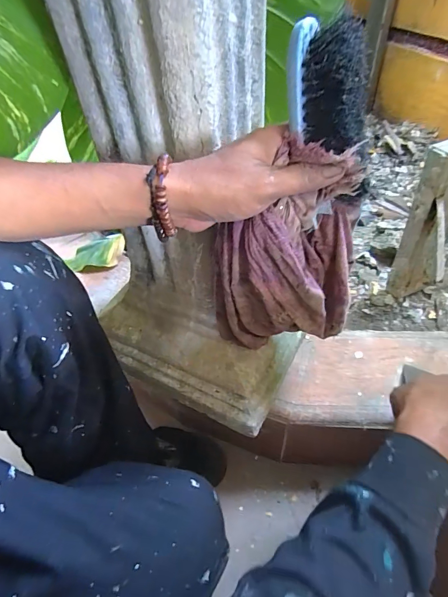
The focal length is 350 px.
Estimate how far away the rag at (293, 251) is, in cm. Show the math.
Edge pixels: (288, 132), (264, 344)
Real size ≈ 21.2 cm
Size in pixels = √((288 − 264)² + (344 − 132)²) = 213 px
Distance from the camera = focal length × real size ÷ size in pixels = 350 × 21.2 ÷ 213 = 34.8 cm
